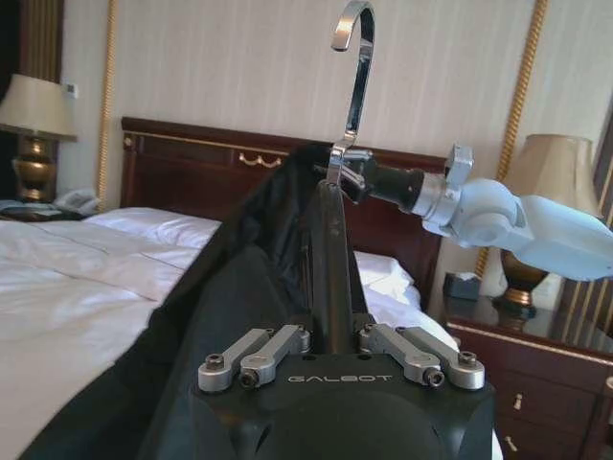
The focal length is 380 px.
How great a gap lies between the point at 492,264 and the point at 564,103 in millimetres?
790

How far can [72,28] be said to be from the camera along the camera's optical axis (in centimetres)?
239.3

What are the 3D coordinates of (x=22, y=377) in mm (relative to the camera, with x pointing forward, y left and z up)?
(656, 503, -250)

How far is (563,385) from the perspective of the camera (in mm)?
1304

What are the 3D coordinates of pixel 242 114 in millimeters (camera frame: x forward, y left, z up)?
(2130, 372, 682)

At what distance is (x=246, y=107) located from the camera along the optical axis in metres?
2.12

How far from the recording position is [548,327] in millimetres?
1453

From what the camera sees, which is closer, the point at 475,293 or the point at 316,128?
the point at 475,293

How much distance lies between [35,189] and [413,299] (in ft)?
7.62

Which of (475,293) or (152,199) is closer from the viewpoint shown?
(475,293)

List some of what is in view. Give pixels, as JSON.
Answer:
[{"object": "clothes", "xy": [240, 317]}, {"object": "hanger", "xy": [330, 260]}]

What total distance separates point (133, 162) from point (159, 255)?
4.075ft

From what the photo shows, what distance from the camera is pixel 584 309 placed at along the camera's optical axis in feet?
5.63

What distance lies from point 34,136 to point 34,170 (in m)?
0.20

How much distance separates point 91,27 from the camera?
2.35 meters

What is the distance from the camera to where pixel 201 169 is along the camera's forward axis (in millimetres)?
2185

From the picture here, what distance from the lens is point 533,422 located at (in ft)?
4.42

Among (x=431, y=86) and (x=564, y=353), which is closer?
(x=564, y=353)
